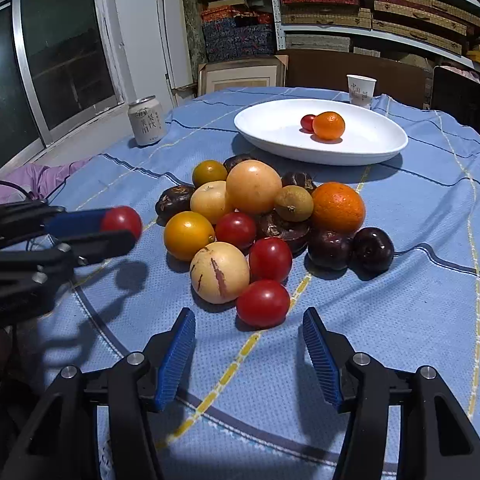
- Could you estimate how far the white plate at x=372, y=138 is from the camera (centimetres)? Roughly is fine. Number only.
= 30
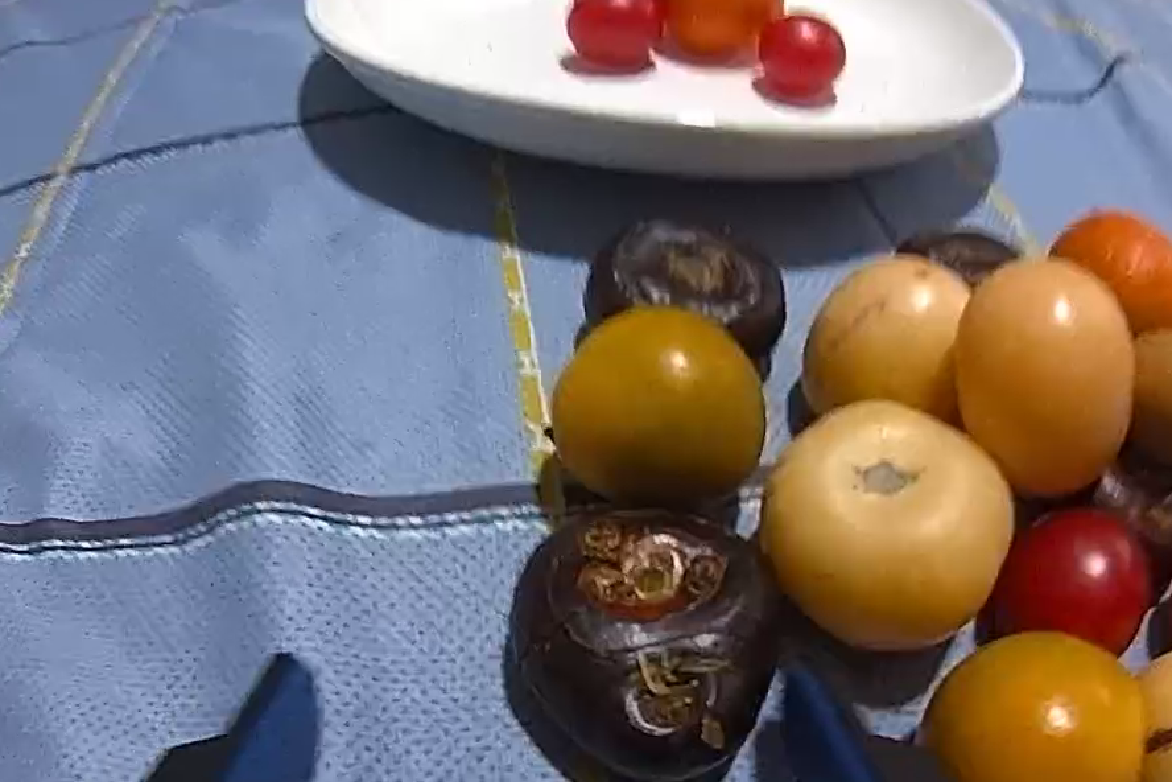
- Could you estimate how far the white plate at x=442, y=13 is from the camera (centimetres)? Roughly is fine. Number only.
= 28
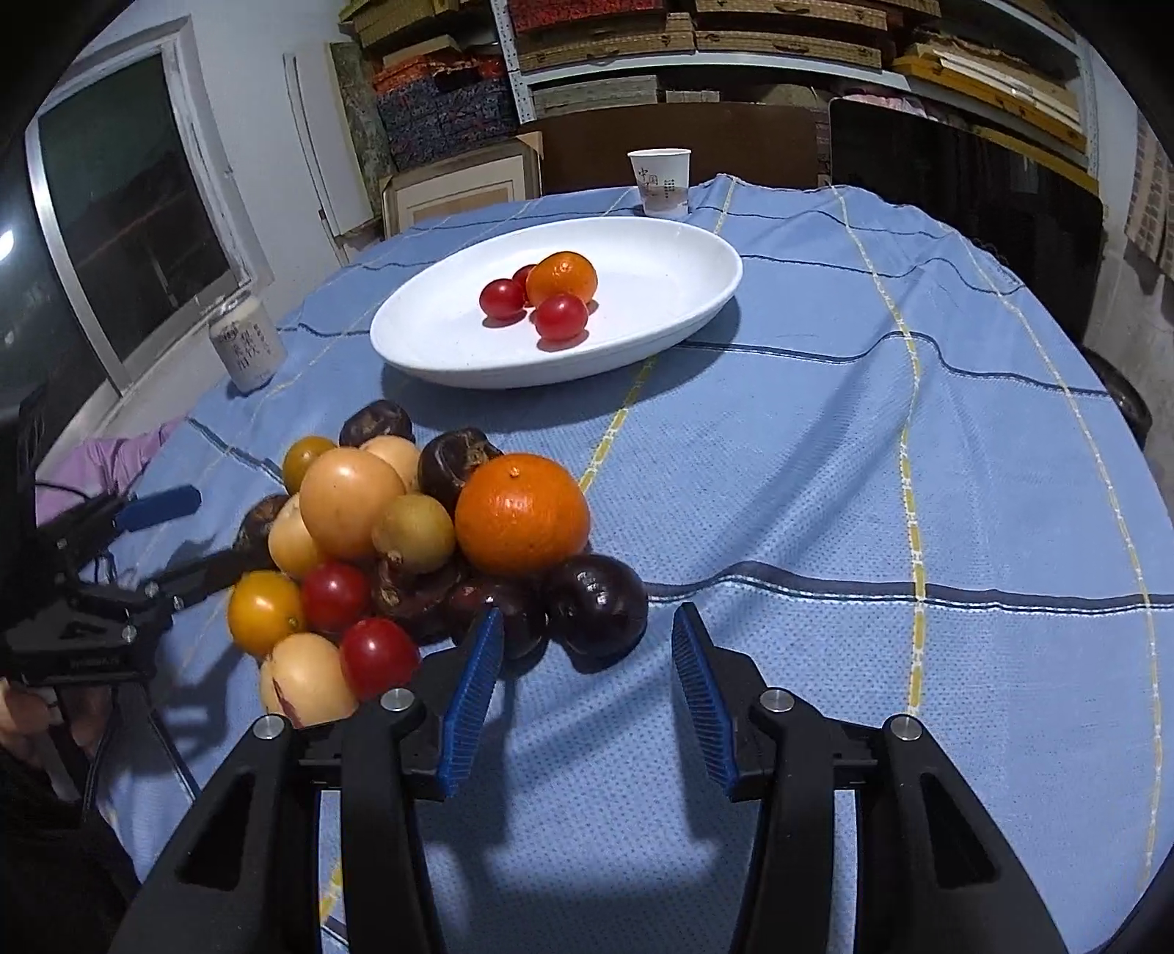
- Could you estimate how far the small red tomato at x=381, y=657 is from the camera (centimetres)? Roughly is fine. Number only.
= 12
